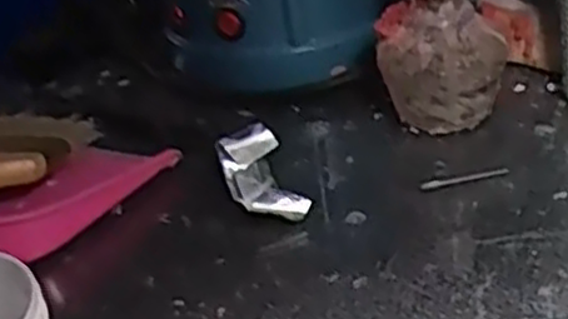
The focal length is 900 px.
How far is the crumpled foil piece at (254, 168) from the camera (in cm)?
47.3
